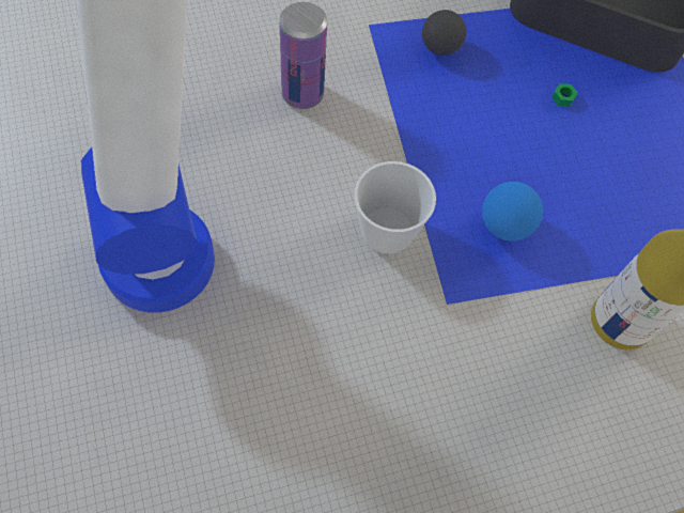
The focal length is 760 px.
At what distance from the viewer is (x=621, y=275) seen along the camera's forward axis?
76.7 centimetres

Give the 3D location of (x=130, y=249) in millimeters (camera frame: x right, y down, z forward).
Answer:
(-194, -6, 697)

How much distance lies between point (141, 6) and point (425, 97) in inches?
21.45

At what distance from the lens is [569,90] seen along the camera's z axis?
96.5 cm

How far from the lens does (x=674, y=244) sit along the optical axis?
2.239 feet

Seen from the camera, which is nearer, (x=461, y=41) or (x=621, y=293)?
(x=621, y=293)

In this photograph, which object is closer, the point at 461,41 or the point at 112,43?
the point at 112,43

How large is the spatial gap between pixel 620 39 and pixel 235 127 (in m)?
0.50

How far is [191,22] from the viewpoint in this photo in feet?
3.27

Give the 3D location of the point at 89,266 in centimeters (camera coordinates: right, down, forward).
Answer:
(-27.8, 1.1, 83.6)

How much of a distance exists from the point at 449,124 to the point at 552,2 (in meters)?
0.21

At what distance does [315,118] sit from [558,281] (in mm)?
351

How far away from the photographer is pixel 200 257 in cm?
81.0

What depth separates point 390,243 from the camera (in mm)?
824

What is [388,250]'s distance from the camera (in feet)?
2.79

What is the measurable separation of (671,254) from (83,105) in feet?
2.25

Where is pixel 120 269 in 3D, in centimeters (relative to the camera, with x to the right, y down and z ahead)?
(-21.2, 1.3, 72.5)

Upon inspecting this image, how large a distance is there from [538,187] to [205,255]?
40.2cm

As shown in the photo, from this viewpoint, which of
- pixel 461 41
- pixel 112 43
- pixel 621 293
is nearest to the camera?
pixel 112 43

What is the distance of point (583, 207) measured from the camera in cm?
90.1

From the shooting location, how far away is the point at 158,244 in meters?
0.70

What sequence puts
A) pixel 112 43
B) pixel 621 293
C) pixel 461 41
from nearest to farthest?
pixel 112 43 → pixel 621 293 → pixel 461 41
